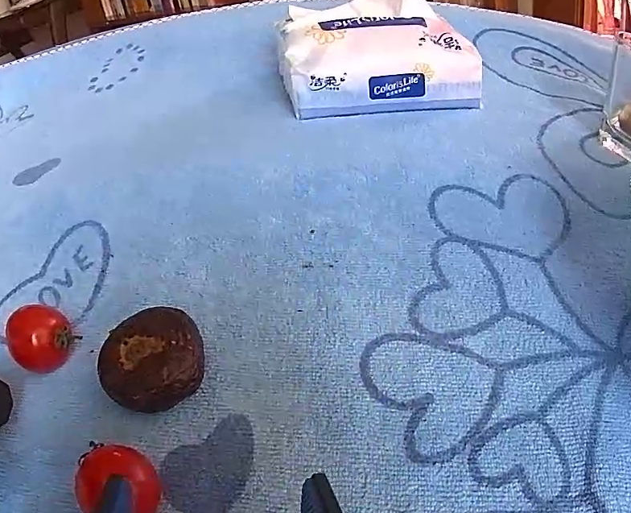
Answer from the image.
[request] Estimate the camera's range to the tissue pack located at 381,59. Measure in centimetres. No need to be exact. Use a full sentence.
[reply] Along the camera's viewing axis, the tissue pack located at 381,59 is 29 centimetres out.
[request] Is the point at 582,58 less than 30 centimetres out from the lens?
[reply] nope
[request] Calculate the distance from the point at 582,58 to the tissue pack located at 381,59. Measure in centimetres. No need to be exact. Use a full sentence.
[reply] The tissue pack located at 381,59 lies at a distance from the point at 582,58 of about 23 centimetres.
